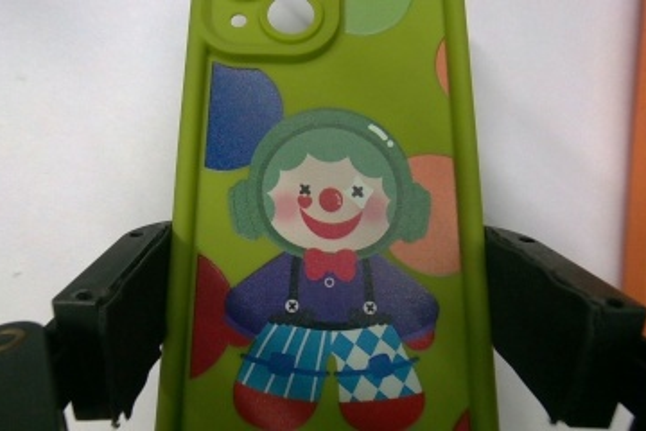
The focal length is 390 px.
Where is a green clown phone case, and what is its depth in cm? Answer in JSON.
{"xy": [329, 325], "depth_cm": 7.9}
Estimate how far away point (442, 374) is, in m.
0.077
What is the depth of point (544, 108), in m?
0.134
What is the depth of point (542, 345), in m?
0.066
